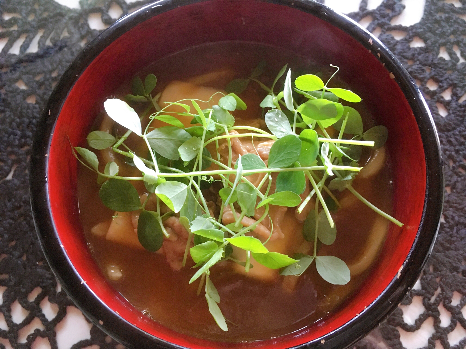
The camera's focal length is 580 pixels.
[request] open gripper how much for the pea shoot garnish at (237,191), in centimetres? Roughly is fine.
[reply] 9 centimetres
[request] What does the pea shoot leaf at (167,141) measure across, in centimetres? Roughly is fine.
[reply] 1 centimetre
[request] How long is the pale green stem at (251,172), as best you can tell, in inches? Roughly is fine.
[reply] 3 inches
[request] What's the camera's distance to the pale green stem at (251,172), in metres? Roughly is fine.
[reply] 0.18 metres
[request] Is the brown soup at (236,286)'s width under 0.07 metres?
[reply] nope
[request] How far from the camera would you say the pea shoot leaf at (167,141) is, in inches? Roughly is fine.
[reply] 8 inches
